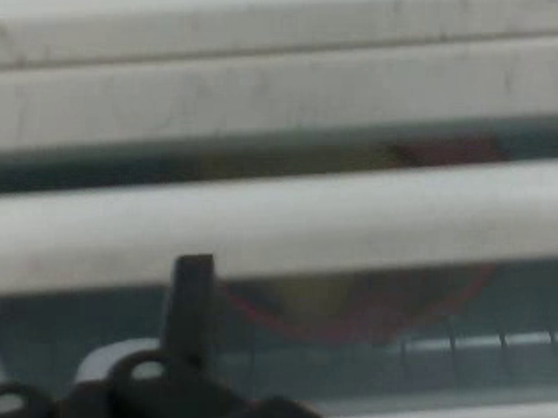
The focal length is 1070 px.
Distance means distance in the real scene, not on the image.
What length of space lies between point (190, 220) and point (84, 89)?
4.8cm

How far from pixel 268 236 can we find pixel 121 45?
6.1 cm

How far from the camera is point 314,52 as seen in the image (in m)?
0.274

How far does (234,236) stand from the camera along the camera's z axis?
0.264 meters

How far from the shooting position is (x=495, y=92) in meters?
0.285

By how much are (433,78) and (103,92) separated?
87mm

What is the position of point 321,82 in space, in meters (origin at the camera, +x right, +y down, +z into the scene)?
(0.011, -0.033, 0.281)

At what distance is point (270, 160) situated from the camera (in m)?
0.316

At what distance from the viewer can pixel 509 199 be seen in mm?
265

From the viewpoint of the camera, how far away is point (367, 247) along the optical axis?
0.885 feet

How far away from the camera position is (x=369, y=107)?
287 mm

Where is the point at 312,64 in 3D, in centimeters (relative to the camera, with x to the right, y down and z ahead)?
(0.9, -3.8, 27.6)

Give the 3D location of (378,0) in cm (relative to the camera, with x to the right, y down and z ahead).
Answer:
(2.5, -5.3, 27.0)

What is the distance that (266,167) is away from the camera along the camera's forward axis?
317mm

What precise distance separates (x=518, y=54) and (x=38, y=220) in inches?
5.07

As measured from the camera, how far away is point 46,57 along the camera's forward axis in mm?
273
